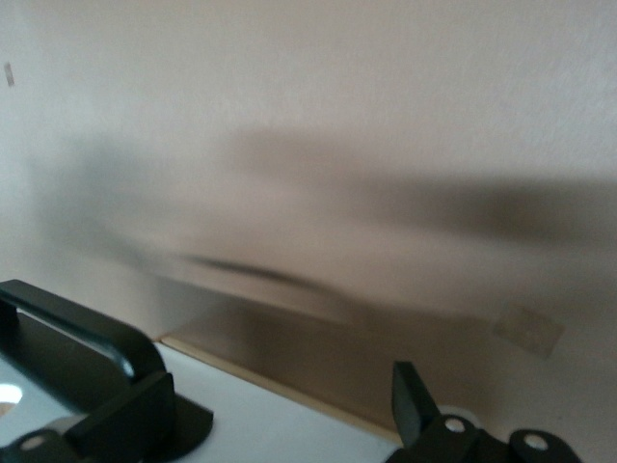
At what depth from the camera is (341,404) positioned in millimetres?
282

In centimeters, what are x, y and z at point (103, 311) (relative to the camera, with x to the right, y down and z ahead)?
(-27.3, 10.3, 48.8)

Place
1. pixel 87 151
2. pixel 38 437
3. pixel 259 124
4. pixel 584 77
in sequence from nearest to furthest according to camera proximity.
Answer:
pixel 38 437, pixel 584 77, pixel 259 124, pixel 87 151

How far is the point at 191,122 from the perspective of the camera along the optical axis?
1.050 feet

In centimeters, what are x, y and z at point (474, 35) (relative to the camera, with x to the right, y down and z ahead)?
(8.3, -10.0, 18.6)

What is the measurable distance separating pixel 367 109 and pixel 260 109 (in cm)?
8.7

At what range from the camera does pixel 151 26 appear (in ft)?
1.07

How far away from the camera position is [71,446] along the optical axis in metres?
0.10

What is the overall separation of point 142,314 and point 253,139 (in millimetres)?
270

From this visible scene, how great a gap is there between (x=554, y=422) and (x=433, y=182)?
5.71 inches

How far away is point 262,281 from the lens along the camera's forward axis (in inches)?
12.07

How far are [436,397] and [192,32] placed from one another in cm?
32.6

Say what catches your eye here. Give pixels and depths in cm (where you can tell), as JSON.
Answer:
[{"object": "panel", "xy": [271, 416]}, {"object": "handle", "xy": [78, 323], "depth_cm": 21.4}]

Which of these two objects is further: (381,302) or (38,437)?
(381,302)

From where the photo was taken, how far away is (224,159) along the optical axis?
0.30 meters

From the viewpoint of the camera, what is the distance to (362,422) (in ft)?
0.86

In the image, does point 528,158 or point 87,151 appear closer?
point 528,158

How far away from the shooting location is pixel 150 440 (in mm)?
129
